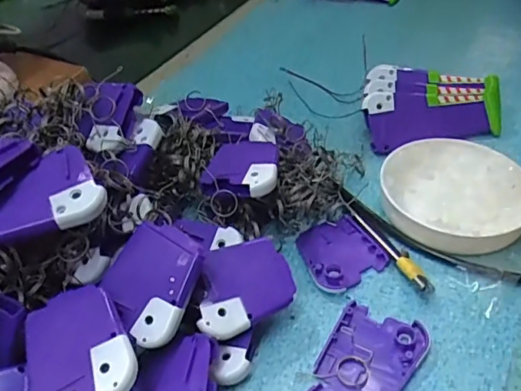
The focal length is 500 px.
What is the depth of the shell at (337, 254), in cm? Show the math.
Endpoints: (315, 283), (379, 245)
True size ≈ 5.3 cm
Size in the image = √((379 − 315)² + (283 − 245)²) = 74 px
Depth = focal length × true size / size in the image = 500 × 5.3 / 74 = 35.8 cm
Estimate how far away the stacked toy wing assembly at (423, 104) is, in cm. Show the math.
Endpoints: (361, 110), (500, 103)
True size ≈ 12.8 cm
Size in the image = √((500 − 361)² + (110 − 103)²) = 139 px
Depth = focal length × true size / size in the image = 500 × 12.8 / 139 = 46.0 cm
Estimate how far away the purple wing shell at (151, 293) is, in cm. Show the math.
Endpoints: (187, 234), (125, 328)
True size ≈ 6.3 cm
Size in the image = √((187 − 125)² + (328 − 234)²) = 113 px
Depth = focal length × true size / size in the image = 500 × 6.3 / 113 = 27.9 cm
